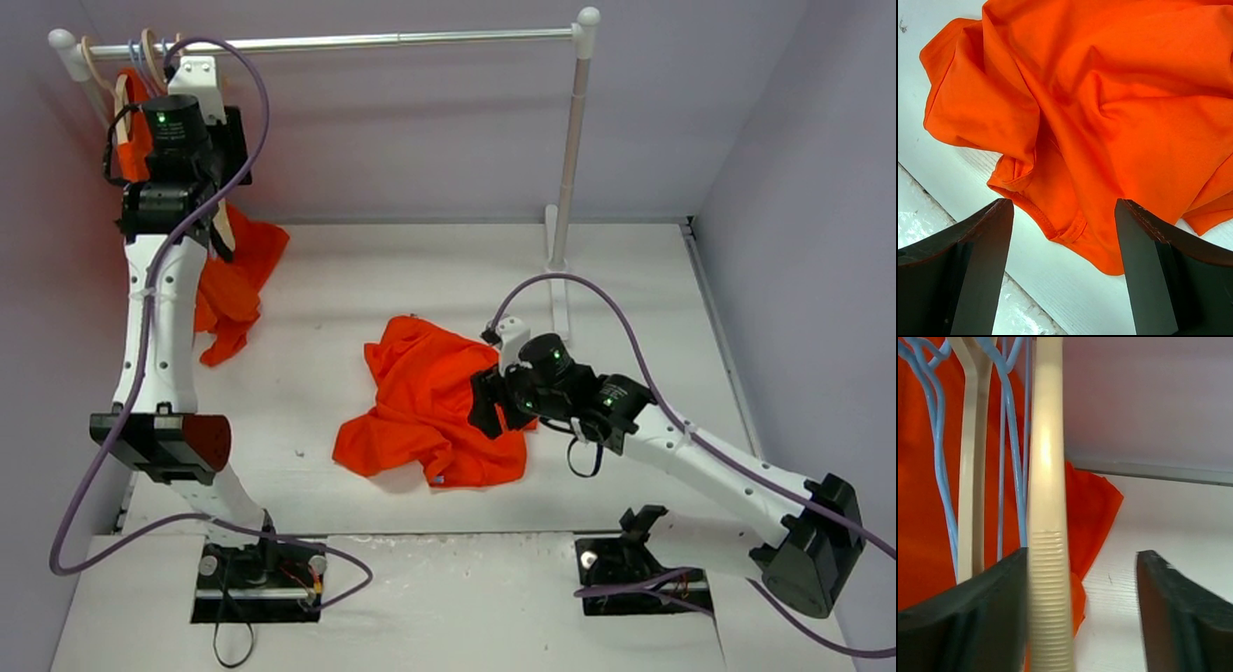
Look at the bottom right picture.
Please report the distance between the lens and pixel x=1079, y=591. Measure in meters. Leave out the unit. 0.521
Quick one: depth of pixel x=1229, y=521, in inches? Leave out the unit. 21.5
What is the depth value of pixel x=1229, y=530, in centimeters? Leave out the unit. 53.9
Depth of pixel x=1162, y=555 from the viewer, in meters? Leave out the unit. 0.547
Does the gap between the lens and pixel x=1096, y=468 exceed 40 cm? yes
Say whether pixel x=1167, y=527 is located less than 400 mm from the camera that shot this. no
